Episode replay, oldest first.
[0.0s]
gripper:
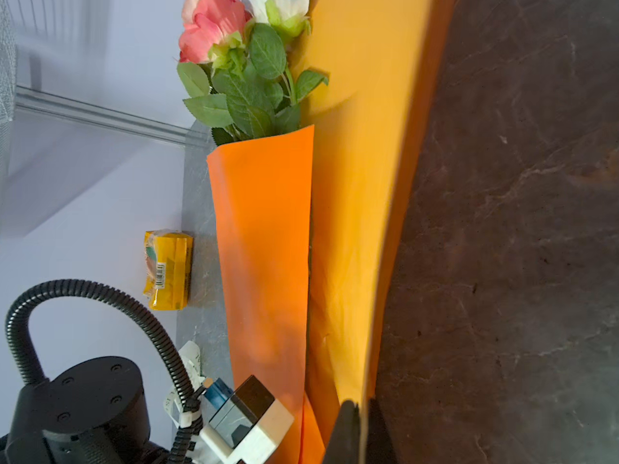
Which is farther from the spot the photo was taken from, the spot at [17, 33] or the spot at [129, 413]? The spot at [17, 33]
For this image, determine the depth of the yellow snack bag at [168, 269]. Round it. 26 inches
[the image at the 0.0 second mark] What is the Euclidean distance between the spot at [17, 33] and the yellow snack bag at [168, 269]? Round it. 16 inches
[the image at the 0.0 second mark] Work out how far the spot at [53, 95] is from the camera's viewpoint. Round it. 30 inches
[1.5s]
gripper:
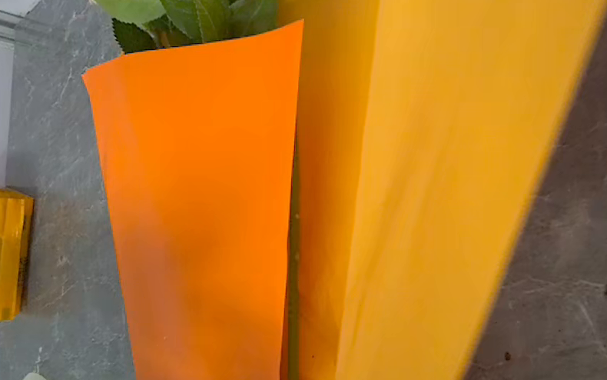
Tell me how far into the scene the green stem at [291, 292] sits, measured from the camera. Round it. 12 inches
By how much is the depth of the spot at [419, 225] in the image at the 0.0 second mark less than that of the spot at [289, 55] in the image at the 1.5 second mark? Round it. 3 inches
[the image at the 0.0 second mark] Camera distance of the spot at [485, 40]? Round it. 7 inches
